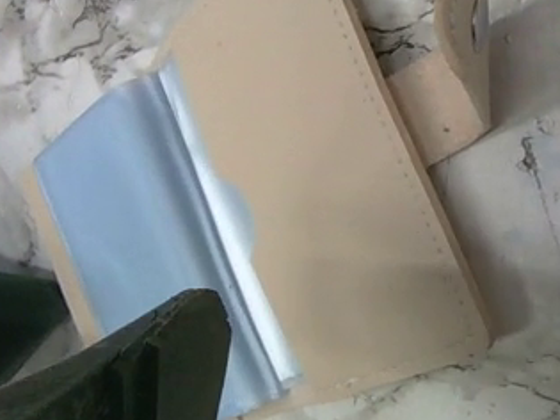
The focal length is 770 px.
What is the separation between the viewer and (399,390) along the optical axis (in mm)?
189

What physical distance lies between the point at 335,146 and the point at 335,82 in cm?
1.5

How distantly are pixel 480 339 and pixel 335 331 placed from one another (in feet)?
0.132

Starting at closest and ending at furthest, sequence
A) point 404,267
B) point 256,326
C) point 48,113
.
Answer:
point 404,267 → point 256,326 → point 48,113

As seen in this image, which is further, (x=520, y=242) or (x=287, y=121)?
(x=287, y=121)

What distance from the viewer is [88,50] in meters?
0.256

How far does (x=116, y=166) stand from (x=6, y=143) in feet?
0.299

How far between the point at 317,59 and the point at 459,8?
0.155 feet

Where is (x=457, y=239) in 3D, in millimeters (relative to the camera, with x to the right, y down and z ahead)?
(40, 7, 168)

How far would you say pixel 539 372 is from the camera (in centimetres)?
15.9

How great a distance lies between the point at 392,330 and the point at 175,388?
70 mm

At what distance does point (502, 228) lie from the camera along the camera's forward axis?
0.159 metres

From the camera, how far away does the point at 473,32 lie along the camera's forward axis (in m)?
0.142

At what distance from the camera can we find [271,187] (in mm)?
195

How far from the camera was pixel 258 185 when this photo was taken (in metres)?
0.197

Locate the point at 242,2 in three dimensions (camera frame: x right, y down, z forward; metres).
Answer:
(-0.008, -0.050, 0.190)

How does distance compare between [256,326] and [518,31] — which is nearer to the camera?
[518,31]

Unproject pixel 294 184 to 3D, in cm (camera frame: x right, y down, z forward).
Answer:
(0.4, -0.6, 18.9)

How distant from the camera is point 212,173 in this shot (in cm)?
20.8

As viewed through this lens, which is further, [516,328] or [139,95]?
[139,95]

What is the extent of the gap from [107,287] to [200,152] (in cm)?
6.4

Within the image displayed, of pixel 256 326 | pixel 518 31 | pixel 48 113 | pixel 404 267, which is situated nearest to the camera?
pixel 518 31

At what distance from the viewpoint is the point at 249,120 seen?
0.195m
